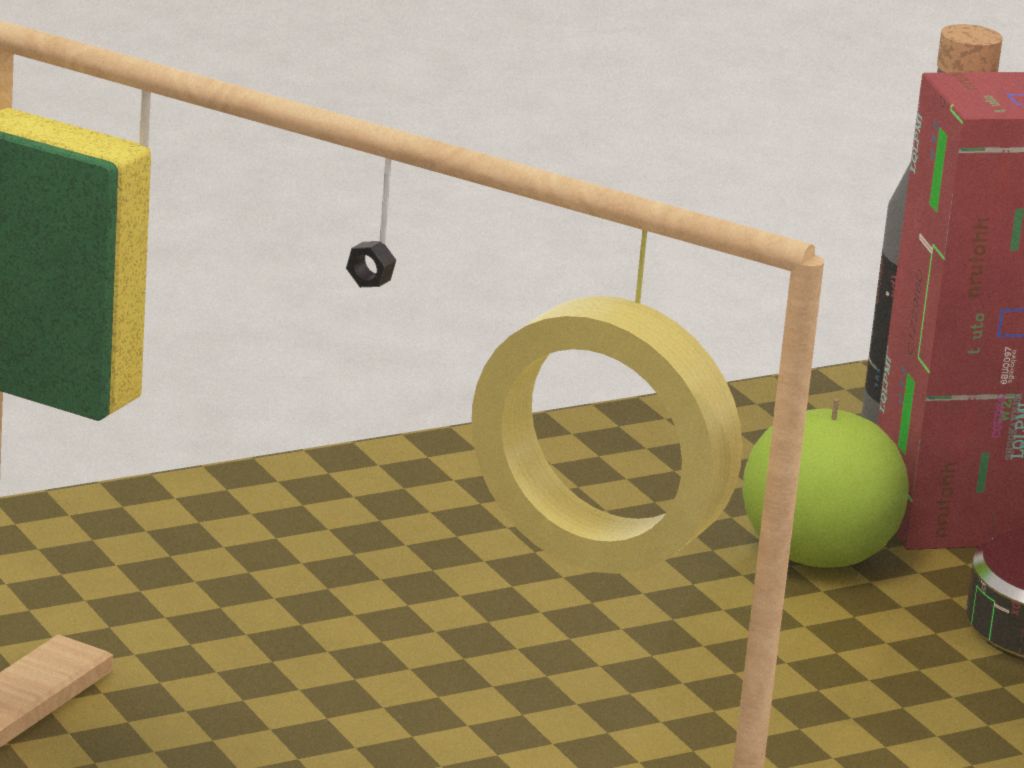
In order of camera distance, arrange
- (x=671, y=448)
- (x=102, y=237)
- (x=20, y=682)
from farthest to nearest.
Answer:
(x=671, y=448), (x=20, y=682), (x=102, y=237)

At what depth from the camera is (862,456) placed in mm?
1958

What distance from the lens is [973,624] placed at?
6.363ft

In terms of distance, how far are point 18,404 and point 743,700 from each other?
2.167m

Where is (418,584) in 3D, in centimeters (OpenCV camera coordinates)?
(-4.4, 9.4, 194.5)

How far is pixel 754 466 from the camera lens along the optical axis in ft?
6.481

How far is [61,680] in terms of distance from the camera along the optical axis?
5.935ft

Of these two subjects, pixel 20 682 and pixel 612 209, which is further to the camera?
pixel 20 682

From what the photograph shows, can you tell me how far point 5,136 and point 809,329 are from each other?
0.339m

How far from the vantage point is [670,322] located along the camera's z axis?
1540 mm

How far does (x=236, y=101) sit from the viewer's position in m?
1.600

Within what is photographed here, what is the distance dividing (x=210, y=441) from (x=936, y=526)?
1.689 metres

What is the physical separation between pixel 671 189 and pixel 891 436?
88.59 inches

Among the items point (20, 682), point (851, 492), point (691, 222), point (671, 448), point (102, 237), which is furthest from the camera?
point (671, 448)

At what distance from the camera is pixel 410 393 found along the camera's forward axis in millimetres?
3764

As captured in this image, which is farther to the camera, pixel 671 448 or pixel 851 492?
pixel 671 448

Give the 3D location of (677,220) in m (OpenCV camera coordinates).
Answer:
(0.061, -0.060, 1.521)

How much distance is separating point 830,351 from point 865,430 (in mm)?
1960

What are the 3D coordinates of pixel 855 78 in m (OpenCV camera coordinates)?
(0.382, -0.340, 4.624)

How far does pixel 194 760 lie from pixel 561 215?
2.436m

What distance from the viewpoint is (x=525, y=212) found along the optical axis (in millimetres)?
4184

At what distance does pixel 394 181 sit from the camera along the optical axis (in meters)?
4.233

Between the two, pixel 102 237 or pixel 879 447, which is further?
pixel 879 447
